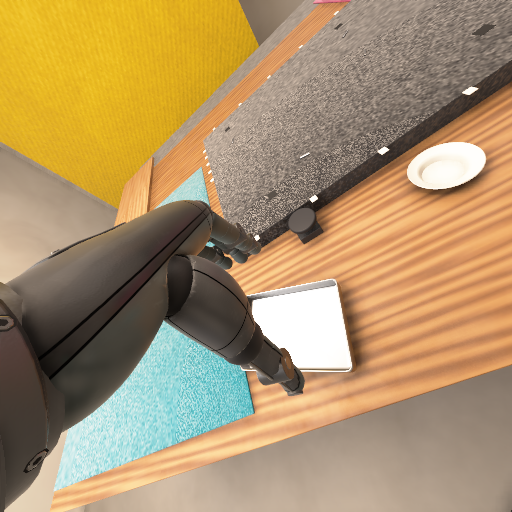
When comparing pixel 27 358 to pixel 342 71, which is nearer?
pixel 27 358

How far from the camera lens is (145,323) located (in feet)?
0.216

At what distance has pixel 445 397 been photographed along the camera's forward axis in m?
0.757

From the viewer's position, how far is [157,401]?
544 millimetres

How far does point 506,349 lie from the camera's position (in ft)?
0.887

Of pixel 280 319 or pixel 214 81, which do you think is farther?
pixel 214 81

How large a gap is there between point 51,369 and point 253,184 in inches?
25.88

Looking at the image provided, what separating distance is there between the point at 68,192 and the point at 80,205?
0.670 ft

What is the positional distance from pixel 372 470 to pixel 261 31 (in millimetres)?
3484

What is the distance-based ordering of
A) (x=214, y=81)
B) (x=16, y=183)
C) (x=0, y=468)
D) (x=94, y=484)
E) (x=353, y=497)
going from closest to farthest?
(x=0, y=468)
(x=94, y=484)
(x=353, y=497)
(x=214, y=81)
(x=16, y=183)

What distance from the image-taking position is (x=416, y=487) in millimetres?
706

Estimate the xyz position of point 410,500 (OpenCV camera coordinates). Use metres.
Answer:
(0.525, 0.831, 0.701)

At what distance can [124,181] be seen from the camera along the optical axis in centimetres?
200.9

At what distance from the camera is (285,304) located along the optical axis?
46.7 centimetres

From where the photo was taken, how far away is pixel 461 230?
35.1 centimetres

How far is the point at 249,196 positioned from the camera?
2.090ft

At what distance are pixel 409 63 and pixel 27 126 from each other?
7.809 ft

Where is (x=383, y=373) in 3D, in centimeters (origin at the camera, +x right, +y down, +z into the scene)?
(20.2, 18.6, 32.7)

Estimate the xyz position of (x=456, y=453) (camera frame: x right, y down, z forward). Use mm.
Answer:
(672, 662, 691)

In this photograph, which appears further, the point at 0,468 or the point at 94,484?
the point at 94,484

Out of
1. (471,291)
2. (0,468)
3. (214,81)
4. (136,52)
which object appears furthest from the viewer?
(214,81)

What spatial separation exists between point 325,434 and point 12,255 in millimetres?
2794

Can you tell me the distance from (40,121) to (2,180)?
1.188 m
